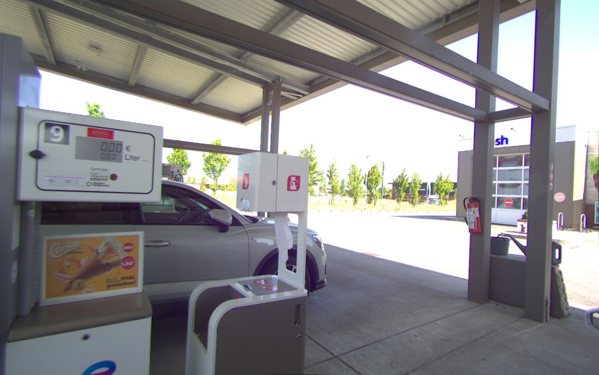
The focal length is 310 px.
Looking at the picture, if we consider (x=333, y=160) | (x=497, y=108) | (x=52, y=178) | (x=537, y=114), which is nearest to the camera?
(x=52, y=178)

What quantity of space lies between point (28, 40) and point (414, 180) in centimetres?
4491

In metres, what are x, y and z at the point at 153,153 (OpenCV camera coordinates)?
(-0.68, -0.16, 1.41)

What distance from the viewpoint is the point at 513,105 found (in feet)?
12.0

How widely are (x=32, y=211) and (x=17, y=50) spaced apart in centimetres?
65

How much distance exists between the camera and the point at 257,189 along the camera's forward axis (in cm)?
190

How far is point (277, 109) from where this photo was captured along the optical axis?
6.46ft

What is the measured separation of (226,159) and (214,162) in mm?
1450

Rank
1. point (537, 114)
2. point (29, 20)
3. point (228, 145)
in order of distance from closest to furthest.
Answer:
1. point (29, 20)
2. point (537, 114)
3. point (228, 145)

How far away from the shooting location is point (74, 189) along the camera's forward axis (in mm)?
1318

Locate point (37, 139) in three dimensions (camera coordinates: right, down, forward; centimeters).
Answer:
(-95, -17, 111)

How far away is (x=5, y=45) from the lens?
108 centimetres

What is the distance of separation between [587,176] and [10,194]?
19.4 m

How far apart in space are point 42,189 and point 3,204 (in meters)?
0.15

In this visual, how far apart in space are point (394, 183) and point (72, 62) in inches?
1928

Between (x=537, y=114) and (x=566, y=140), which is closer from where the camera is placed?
(x=537, y=114)

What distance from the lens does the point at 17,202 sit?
4.04 feet

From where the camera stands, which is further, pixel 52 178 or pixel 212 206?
pixel 212 206

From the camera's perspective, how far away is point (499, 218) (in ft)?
52.2

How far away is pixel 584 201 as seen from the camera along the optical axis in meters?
14.3

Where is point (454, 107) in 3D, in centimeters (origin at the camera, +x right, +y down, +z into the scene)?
(193, -100, 389)

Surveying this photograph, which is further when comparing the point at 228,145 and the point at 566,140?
the point at 566,140

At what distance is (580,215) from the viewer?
14344mm
